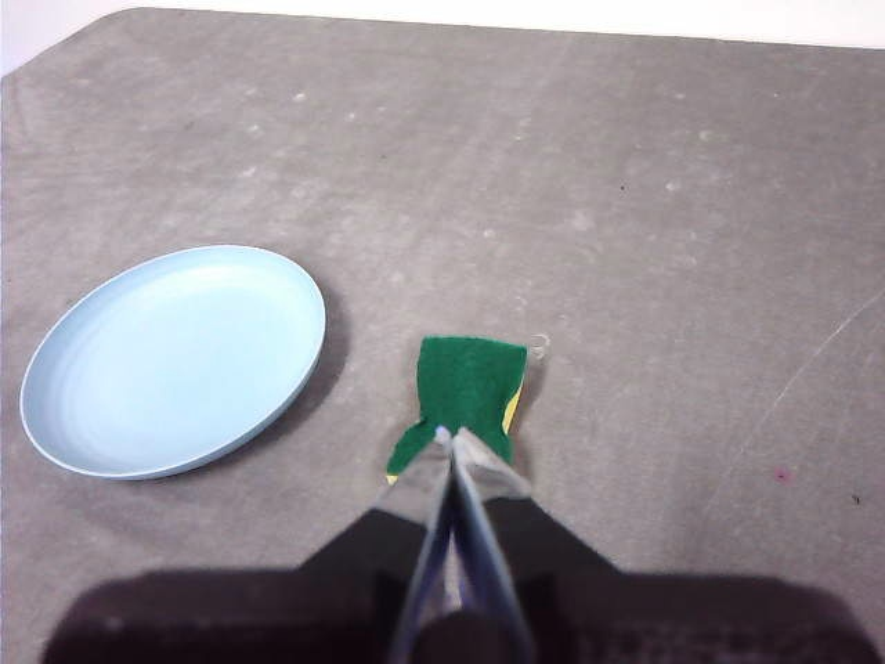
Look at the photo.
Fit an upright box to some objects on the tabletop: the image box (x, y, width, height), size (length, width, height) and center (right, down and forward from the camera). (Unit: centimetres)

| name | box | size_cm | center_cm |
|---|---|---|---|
| light blue plate | [21, 246, 304, 233] | [19.0, 18.7, 2.1] | [-18.2, 1.5, 43.8] |

